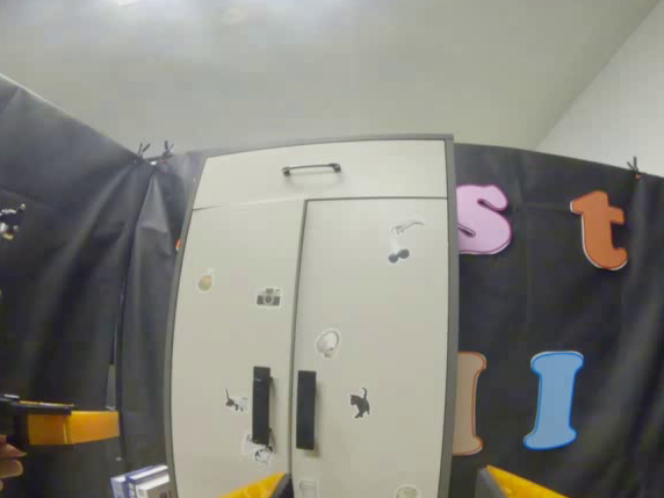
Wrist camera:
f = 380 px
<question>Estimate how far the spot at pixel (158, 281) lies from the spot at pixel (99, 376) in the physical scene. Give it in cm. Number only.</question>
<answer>36.2</answer>
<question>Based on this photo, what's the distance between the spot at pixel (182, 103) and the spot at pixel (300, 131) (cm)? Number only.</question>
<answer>100.0</answer>
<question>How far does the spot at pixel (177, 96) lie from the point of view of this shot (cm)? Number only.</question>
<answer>244.9</answer>
